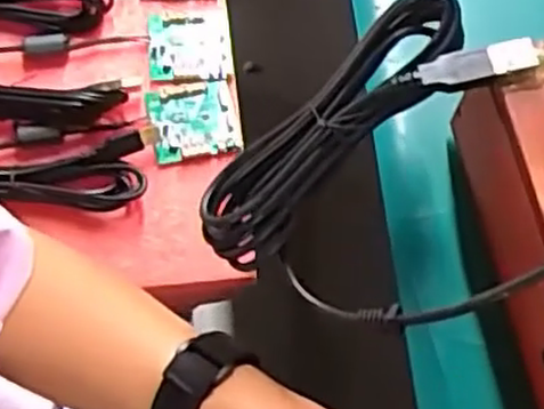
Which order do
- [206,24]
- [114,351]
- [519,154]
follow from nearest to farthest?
[519,154]
[114,351]
[206,24]

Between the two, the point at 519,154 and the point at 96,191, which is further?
the point at 96,191

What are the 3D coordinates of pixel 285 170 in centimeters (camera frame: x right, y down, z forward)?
(0.6, -1.4, 34.0)

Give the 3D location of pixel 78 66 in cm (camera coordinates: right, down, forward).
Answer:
(-14.2, -10.1, 60.0)

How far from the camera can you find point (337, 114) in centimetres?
33.7

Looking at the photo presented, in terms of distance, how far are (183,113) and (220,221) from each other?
0.846 ft

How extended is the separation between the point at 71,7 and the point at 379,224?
0.287m

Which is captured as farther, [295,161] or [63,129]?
[63,129]

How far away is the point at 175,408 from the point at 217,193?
0.318 feet

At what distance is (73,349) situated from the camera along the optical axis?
38.5 cm

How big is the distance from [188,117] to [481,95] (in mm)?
264

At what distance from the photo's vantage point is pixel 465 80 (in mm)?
324

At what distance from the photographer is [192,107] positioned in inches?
23.10

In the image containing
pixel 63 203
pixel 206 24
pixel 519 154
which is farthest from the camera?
pixel 206 24

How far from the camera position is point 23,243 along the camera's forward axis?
15.34 inches

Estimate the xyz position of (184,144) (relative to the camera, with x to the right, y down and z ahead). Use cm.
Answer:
(-6.2, -4.2, 57.4)

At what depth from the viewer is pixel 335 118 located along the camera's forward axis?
336 millimetres

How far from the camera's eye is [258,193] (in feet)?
1.124

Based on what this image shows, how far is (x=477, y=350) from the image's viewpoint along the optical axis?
36.4 cm

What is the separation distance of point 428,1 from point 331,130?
0.227ft

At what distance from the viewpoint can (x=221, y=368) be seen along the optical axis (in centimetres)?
37.2

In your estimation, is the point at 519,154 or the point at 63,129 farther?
the point at 63,129

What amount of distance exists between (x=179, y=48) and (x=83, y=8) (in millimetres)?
77
